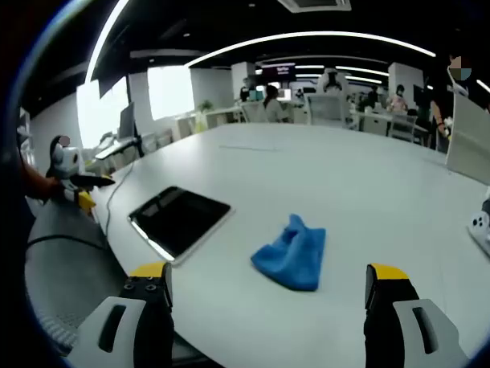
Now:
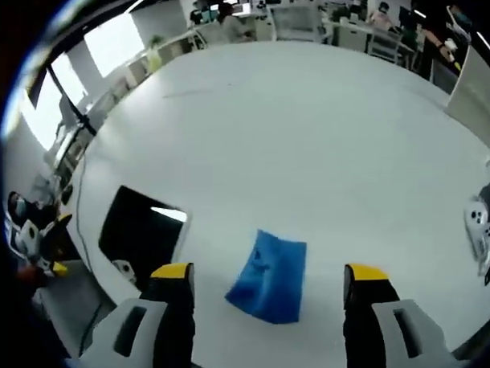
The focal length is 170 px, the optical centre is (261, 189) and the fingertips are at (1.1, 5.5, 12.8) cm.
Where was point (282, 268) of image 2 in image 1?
[305, 245]
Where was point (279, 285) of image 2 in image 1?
[303, 254]
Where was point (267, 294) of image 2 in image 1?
[291, 259]
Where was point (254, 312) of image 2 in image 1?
[276, 274]
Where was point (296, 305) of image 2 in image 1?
[316, 275]
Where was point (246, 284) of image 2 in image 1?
[273, 249]
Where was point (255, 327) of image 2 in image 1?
[275, 289]
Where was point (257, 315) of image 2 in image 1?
[278, 278]
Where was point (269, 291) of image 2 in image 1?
[293, 254]
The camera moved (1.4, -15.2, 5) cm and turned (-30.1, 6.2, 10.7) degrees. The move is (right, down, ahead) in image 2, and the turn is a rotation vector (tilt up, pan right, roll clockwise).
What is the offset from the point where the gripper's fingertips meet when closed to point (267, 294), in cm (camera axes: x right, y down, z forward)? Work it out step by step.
Same point in image 1: (291, 259)
Lens distortion: too large to triangulate
Depth by eye ≈ 16.6 cm
Right of the camera ≈ 0.7 cm
Down from the camera ≈ 11.9 cm
From the fingertips = (right, down, depth) - fingertips = (0.7, 11.9, 16.6) - (1.1, 5.5, 12.8) = (-0.4, 6.4, 3.8) cm
Would closing now pinch that exact spot? no
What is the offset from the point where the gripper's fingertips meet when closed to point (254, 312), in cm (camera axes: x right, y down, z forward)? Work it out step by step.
Same point in image 1: (276, 274)
Lens distortion: too large to triangulate
Depth by eye ≈ 15.9 cm
Right of the camera ≈ -0.8 cm
Down from the camera ≈ 14.3 cm
From the fingertips = (right, down, depth) - fingertips = (-0.8, 14.3, 15.9) - (1.1, 5.5, 12.8) = (-1.9, 8.8, 3.1) cm
Would closing now pinch that exact spot? no
